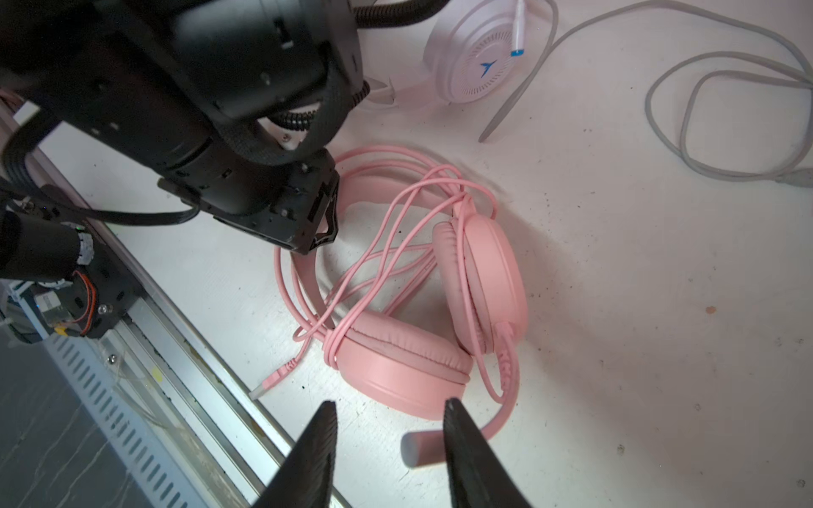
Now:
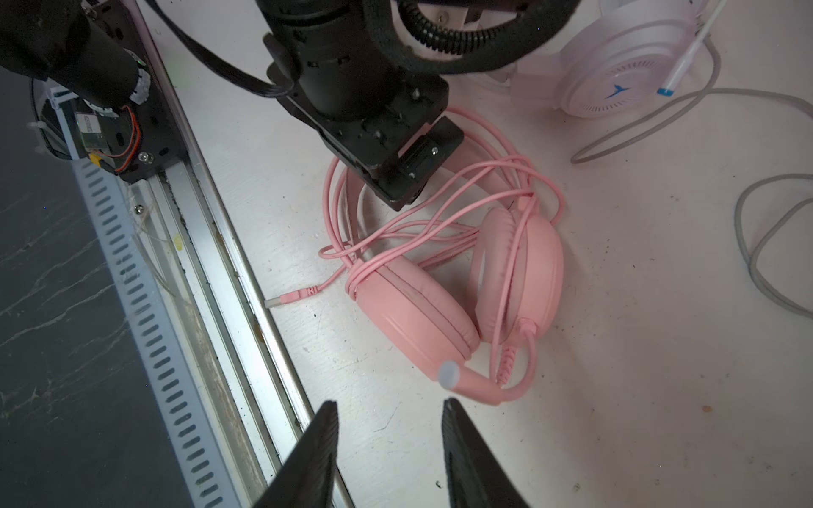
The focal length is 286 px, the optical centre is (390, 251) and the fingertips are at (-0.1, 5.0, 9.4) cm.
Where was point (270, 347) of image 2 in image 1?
[273, 438]
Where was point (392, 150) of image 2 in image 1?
[300, 218]
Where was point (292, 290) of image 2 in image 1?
[273, 371]
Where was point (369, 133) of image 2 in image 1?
[278, 214]
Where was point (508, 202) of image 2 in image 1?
[449, 210]
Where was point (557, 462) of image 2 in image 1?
[590, 430]
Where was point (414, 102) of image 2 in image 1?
[305, 174]
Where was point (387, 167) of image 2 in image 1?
[300, 234]
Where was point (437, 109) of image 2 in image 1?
[326, 170]
